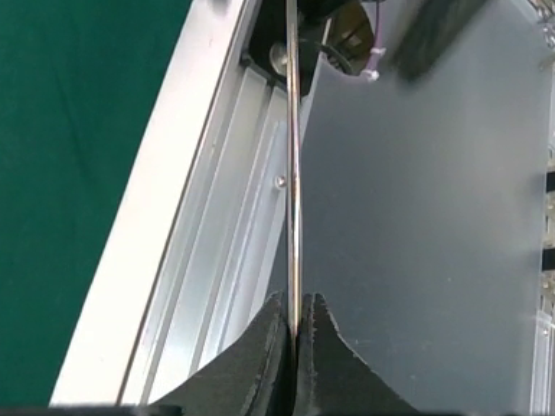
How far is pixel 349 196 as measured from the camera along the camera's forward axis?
517 millimetres

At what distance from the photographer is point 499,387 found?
0.615 m

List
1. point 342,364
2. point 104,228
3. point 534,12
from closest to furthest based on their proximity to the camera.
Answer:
point 342,364, point 104,228, point 534,12

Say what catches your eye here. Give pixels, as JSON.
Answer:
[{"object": "instrument", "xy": [293, 144]}]

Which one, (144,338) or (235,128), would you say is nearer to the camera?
(144,338)

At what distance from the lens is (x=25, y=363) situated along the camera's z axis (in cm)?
32.6

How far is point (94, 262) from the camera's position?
0.362 m

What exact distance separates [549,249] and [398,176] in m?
0.304

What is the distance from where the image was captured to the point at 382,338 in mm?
512

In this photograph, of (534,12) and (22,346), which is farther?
(534,12)

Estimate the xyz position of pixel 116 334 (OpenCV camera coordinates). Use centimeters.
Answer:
(-10.2, 8.1, 36.5)

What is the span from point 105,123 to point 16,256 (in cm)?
10.4

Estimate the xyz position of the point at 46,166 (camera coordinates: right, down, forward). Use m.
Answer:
(-0.139, -0.025, 0.355)

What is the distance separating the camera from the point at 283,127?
0.479 metres

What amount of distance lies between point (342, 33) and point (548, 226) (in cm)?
41.6

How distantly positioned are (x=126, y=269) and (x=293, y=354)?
11.54 inches

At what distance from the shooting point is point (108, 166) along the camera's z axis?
1.243 ft

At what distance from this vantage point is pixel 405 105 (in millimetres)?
593
